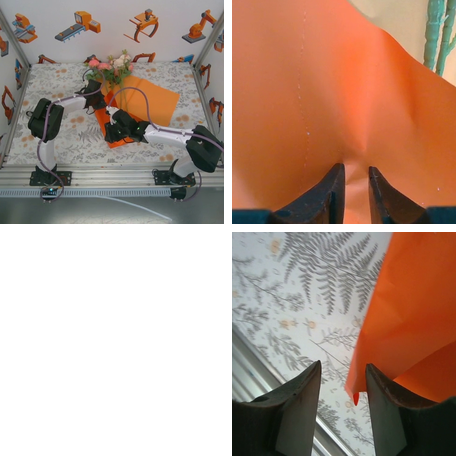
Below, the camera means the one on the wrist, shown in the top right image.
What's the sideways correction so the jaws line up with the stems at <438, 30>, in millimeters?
50mm to the right.
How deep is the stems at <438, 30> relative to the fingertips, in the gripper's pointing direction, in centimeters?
I'd say 6.6cm.
